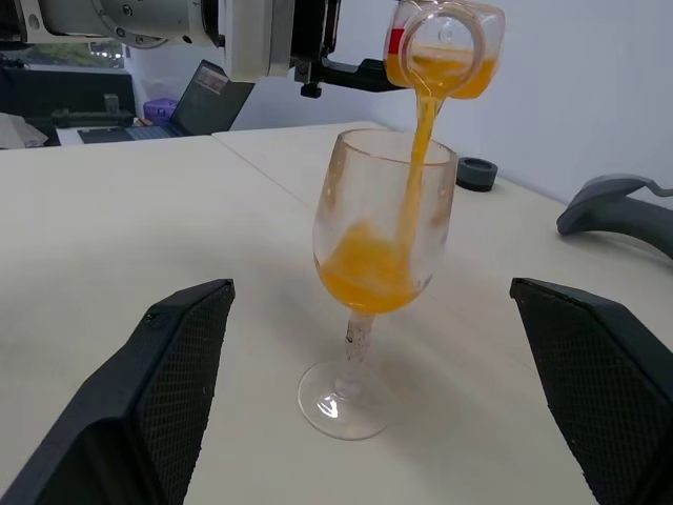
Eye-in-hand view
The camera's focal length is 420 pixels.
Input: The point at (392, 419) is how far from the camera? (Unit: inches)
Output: 10.6 inches
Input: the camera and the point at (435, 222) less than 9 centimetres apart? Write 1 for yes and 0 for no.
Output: 0
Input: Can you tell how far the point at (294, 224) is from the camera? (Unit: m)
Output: 0.474 metres
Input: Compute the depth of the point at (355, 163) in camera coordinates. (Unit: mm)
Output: 192 millimetres
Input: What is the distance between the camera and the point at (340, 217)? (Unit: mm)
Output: 207 millimetres
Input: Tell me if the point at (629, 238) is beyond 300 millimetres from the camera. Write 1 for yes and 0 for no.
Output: 1
